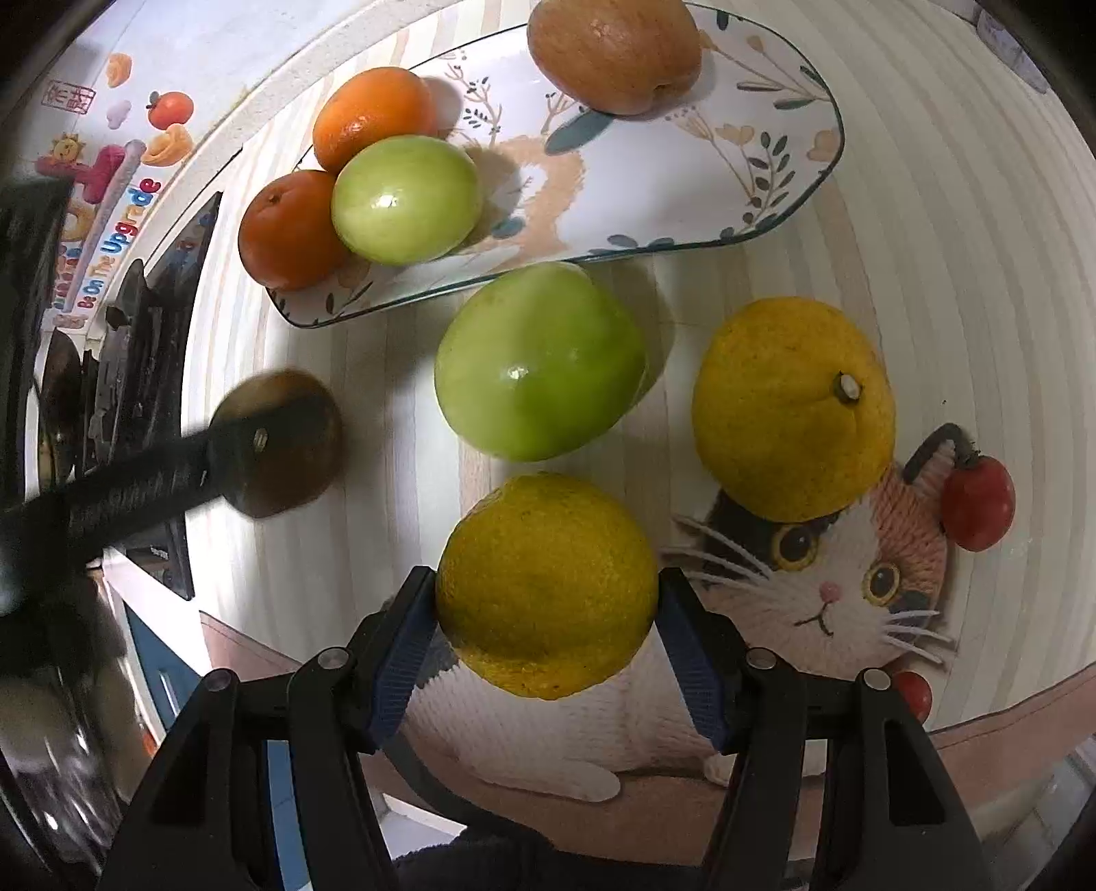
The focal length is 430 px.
[request] I'm trying to tell which is farther from the camera, the yellow fruit at pixel (x=793, y=404) or the green apple at pixel (x=542, y=360).
[reply] the green apple
[request] Can you estimate how wide the green apple at pixel (x=542, y=360) actually is? A rough figure will do.
[reply] 2 inches
[request] Between the green apple at pixel (x=542, y=360) and the yellow fruit at pixel (x=793, y=404), what's the distance? A rough figure will do.
[reply] 2 inches
